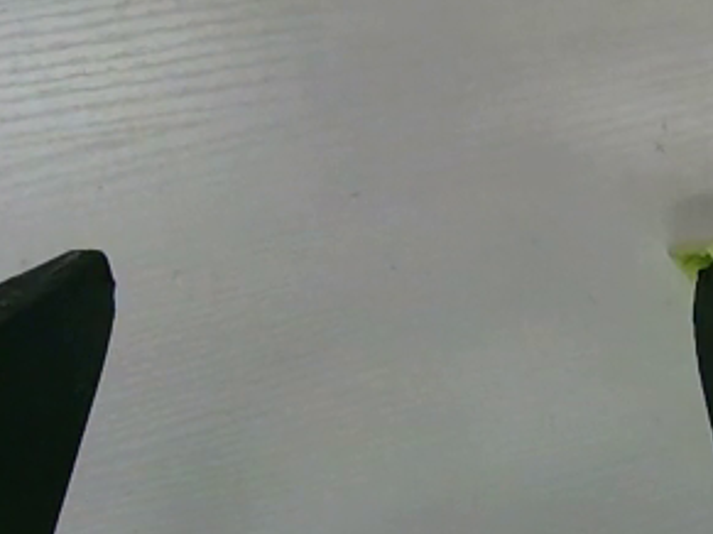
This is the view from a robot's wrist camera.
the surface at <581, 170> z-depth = 31.6 cm
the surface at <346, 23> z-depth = 30.9 cm
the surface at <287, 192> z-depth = 30.6 cm
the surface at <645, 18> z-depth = 31.9 cm
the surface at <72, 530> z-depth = 29.9 cm
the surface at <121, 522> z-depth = 30.0 cm
